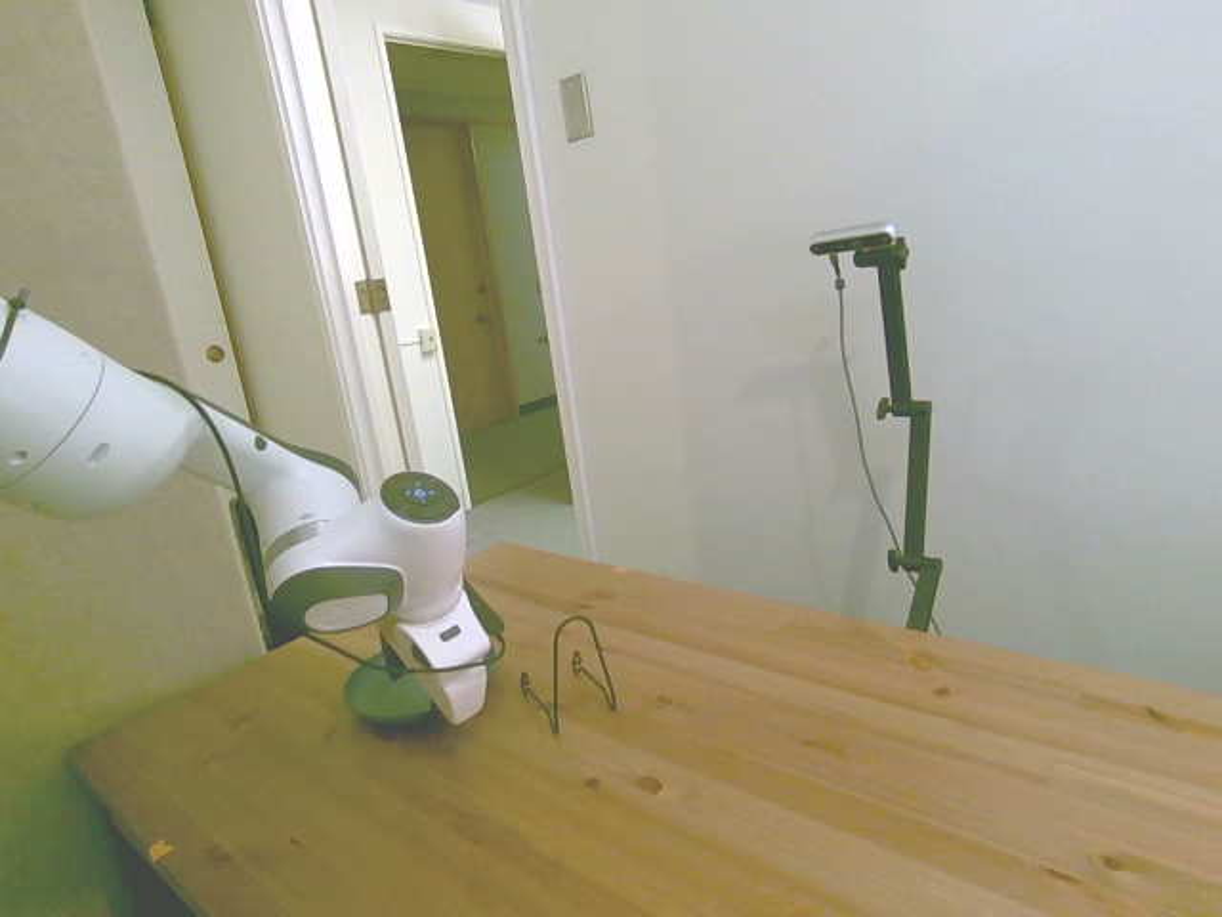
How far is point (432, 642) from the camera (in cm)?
72.1
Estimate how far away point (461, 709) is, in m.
0.749
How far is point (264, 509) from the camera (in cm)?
68.6
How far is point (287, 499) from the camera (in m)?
0.678
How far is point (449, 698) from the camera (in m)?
0.731
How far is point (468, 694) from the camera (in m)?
0.746
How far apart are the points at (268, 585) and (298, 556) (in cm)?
4.0
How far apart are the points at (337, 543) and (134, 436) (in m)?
0.192
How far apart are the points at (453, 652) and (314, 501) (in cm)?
19.5
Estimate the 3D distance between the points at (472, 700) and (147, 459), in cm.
39.5
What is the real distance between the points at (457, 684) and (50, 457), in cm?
40.7
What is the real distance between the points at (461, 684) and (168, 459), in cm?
35.1
